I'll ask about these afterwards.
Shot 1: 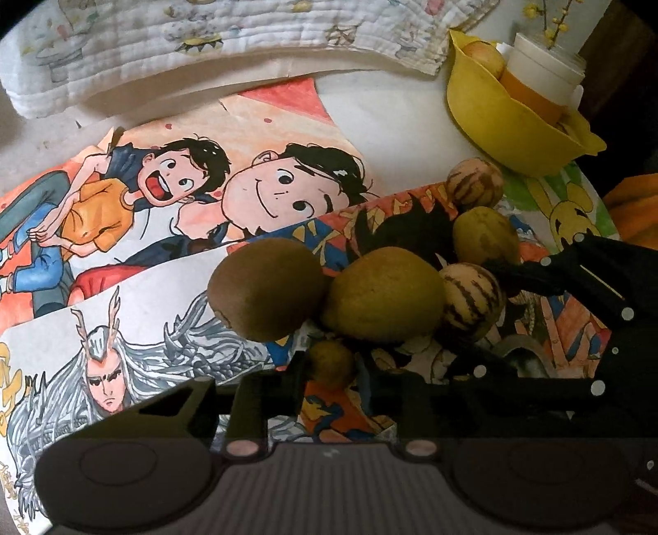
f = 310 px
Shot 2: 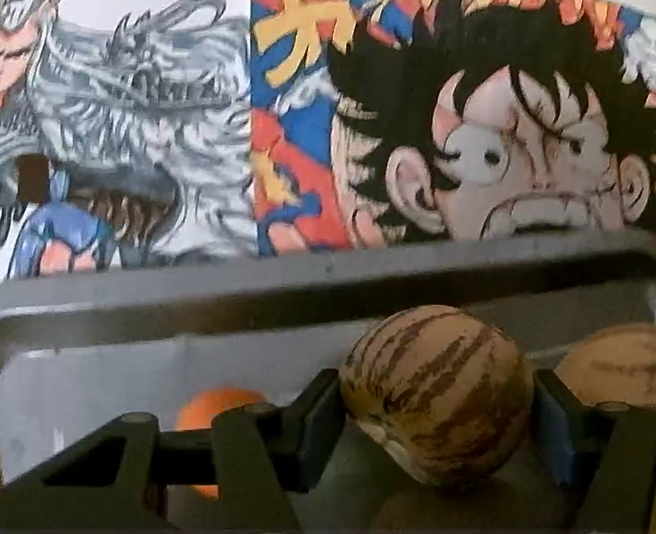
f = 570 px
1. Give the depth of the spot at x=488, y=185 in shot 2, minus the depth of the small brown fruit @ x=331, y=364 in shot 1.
6.8 cm
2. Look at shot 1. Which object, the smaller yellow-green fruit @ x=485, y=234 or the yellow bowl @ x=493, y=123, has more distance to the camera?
the yellow bowl
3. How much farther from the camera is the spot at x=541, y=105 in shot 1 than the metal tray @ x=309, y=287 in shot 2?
3.4 cm
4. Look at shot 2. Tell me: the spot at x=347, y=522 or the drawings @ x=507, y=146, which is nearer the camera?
the spot at x=347, y=522
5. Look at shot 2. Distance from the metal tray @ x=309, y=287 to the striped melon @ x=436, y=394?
7.0 cm
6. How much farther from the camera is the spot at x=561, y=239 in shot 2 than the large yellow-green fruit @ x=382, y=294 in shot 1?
5.0 cm
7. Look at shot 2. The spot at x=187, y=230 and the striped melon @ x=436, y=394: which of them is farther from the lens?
the spot at x=187, y=230
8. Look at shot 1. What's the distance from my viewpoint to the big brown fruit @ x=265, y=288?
14.9 cm
